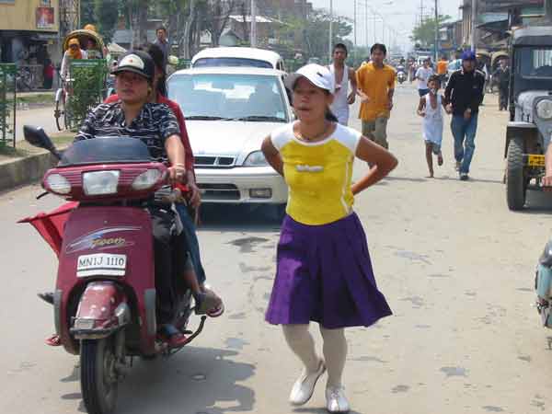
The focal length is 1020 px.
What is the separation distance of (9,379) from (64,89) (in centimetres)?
1385

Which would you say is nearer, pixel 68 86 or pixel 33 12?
pixel 68 86

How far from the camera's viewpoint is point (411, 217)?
1115 cm

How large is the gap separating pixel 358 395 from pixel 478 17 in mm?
71423

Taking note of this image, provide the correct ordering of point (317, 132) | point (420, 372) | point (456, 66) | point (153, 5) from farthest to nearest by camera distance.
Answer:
point (153, 5)
point (456, 66)
point (420, 372)
point (317, 132)

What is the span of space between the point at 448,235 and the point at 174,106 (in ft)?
16.4

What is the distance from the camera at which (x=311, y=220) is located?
4.91 meters

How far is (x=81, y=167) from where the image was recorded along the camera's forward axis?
4.80 metres

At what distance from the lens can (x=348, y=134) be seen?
4.91 m

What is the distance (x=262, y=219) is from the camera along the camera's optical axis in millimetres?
10945

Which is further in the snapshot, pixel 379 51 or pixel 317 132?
pixel 379 51

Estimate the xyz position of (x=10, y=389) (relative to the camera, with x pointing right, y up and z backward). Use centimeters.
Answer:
(-139, -96, -536)

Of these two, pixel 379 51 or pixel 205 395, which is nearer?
pixel 205 395

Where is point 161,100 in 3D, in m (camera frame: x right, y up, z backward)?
(-0.64, 0.59, -5.71)

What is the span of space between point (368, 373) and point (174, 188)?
1.56 meters

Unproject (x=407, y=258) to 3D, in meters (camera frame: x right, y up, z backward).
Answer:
(1.14, -0.45, -8.92)

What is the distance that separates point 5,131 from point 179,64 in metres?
21.4

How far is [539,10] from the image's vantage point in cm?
3803

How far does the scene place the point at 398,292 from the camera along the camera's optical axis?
303 inches

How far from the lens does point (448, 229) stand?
10438 millimetres

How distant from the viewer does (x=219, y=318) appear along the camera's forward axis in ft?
22.6

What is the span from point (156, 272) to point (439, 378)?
67.3 inches

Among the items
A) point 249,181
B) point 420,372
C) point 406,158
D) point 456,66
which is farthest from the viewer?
point 456,66
